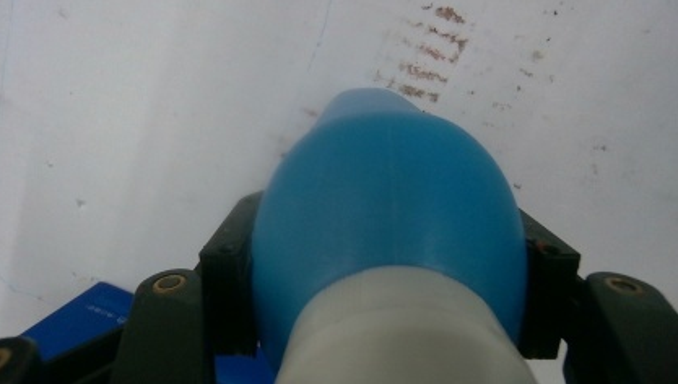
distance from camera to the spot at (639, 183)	231 mm
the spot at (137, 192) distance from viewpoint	242 mm
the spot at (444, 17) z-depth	207 mm
